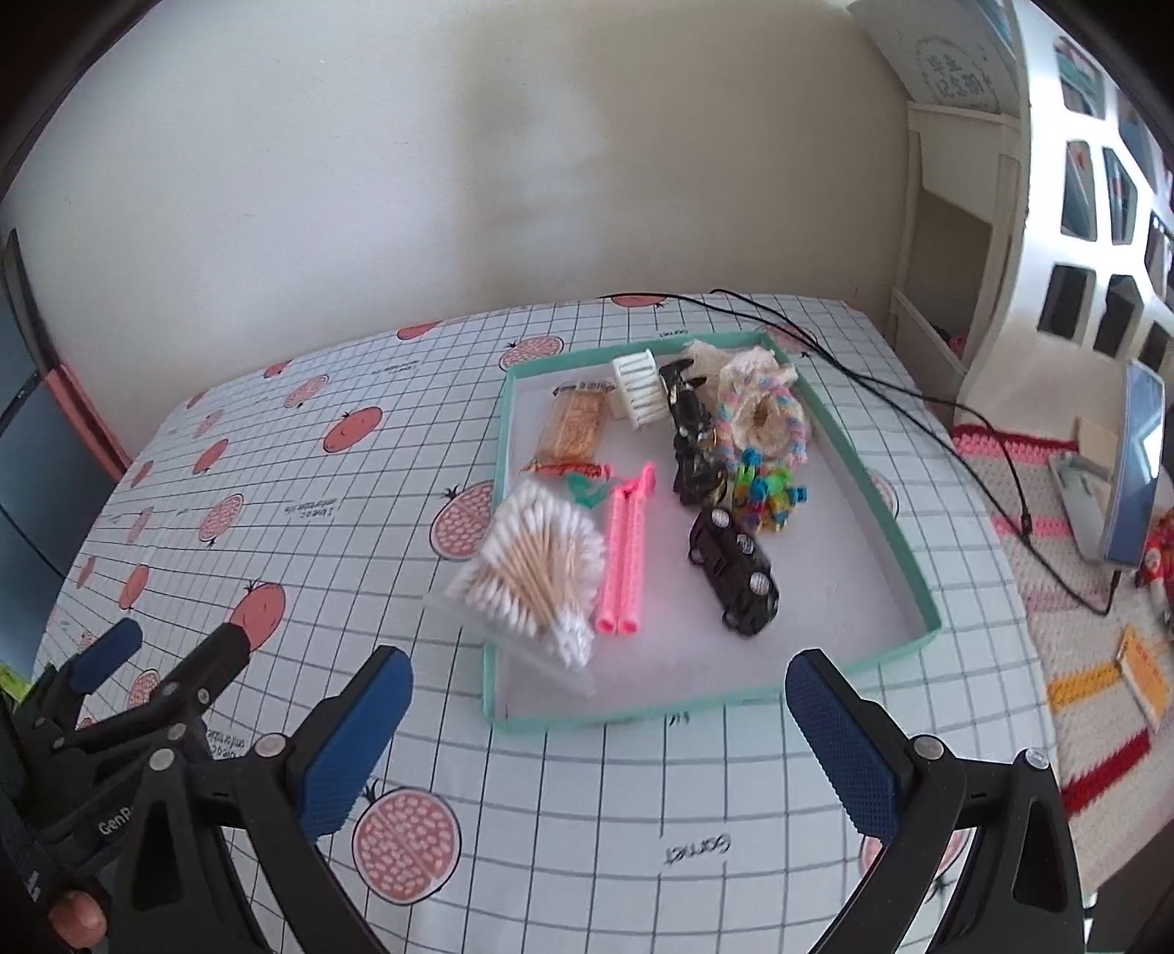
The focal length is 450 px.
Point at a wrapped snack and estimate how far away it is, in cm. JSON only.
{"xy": [573, 434], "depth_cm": 30.5}
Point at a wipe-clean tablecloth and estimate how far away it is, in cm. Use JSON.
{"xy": [309, 478], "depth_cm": 37.3}
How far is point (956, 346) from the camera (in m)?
0.394
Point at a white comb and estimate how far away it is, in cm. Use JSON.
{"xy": [639, 386], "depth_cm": 30.1}
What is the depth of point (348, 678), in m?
0.239
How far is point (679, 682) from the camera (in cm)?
21.4
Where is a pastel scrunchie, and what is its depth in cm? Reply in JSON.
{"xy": [764, 419], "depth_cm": 30.0}
